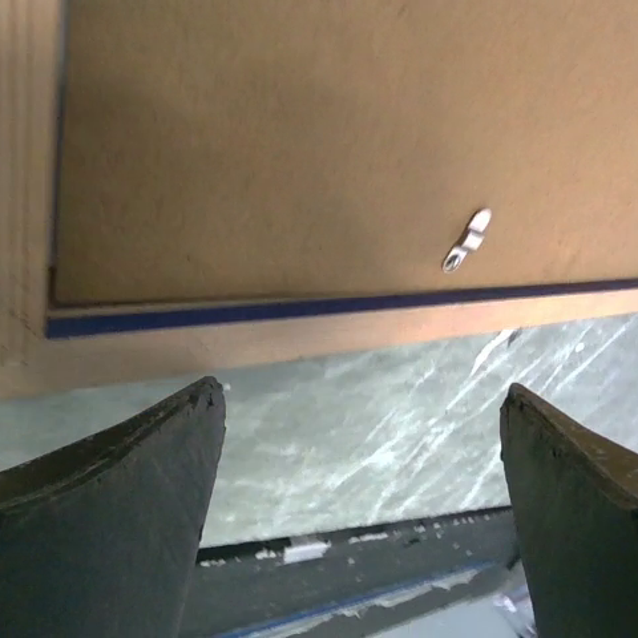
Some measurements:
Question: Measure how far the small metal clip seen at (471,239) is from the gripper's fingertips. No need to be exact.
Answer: 7 cm

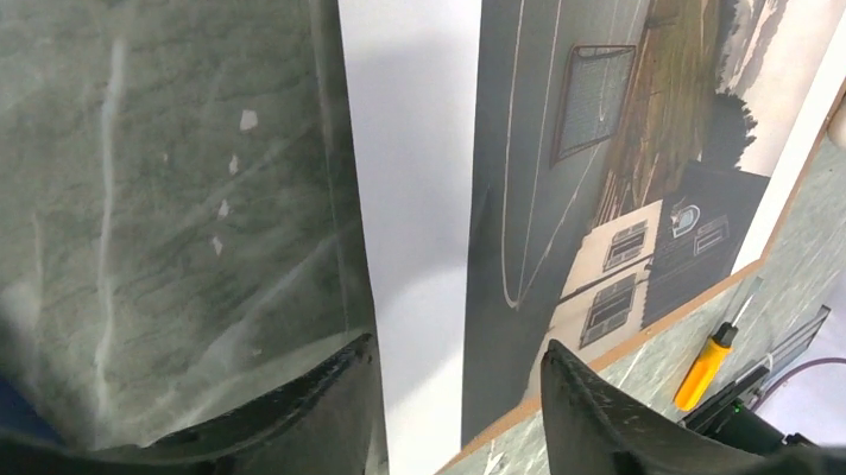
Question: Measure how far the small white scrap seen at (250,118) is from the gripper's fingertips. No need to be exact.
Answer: 8 cm

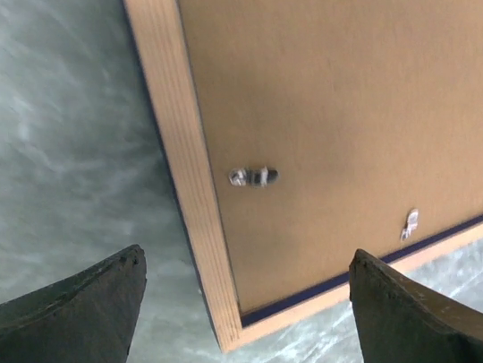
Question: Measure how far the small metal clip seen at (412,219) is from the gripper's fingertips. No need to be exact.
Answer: 14 cm

